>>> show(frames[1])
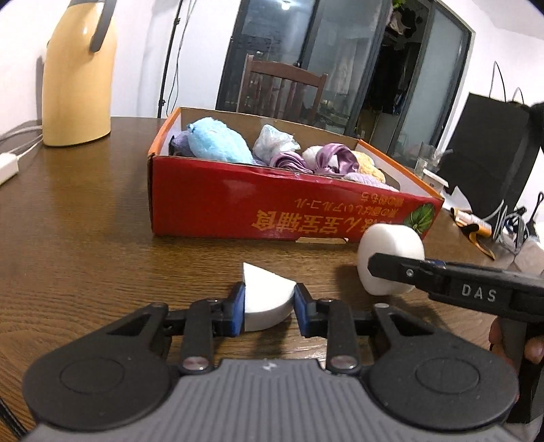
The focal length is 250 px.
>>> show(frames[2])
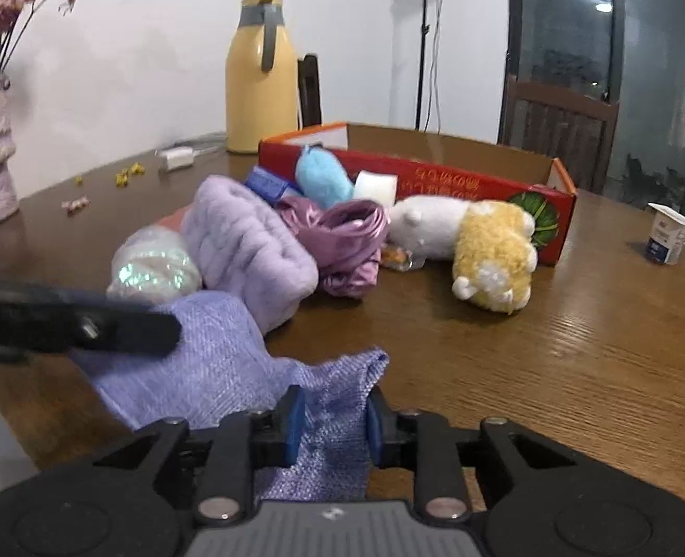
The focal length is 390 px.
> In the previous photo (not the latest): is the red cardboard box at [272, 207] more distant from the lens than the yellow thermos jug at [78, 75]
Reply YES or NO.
NO
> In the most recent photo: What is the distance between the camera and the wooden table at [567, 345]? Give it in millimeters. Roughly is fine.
224 millimeters
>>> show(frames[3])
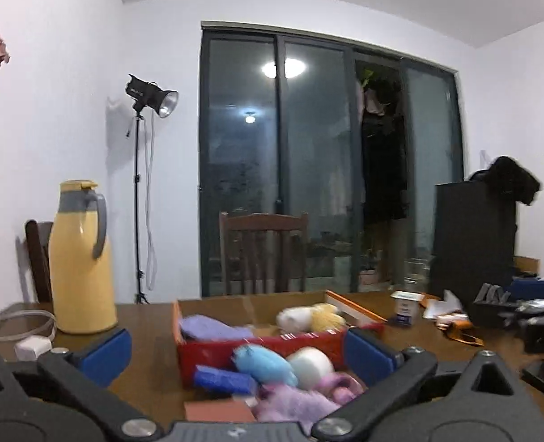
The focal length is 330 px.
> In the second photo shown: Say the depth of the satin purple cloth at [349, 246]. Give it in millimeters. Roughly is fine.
235 millimeters
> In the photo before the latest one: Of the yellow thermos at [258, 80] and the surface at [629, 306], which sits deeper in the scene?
The yellow thermos at [258, 80]
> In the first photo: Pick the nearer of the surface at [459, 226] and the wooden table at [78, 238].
The wooden table at [78, 238]
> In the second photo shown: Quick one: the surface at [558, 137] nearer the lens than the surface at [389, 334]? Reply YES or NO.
NO
